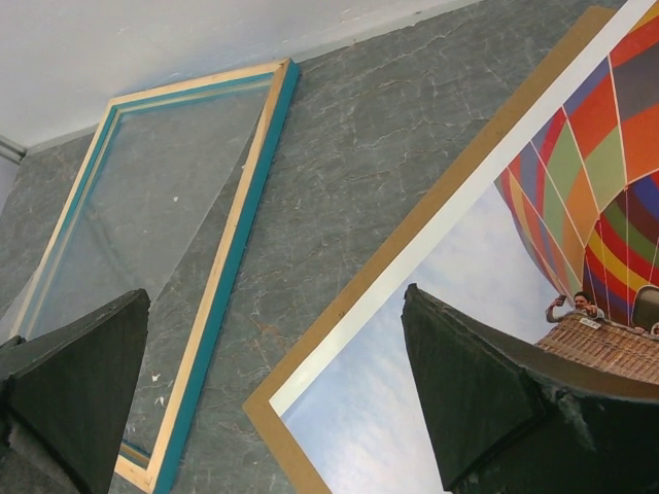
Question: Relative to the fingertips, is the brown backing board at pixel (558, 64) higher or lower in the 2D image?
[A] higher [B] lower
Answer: [A] higher

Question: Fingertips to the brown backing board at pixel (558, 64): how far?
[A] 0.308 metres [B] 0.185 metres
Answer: [A] 0.308 metres

